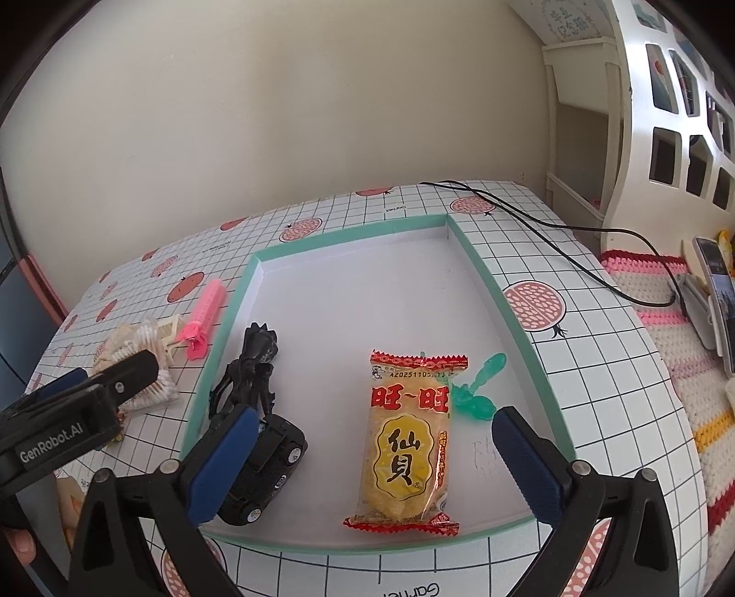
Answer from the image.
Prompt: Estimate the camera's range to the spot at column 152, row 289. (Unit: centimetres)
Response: About 38.3 cm

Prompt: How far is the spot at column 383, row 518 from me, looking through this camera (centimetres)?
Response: About 10.9 cm

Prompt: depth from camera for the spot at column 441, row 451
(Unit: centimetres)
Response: About 12.1 cm

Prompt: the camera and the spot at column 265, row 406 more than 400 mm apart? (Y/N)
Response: N

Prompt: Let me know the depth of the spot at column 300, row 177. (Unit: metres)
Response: About 0.485 m

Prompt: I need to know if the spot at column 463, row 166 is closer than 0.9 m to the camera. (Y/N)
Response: Y

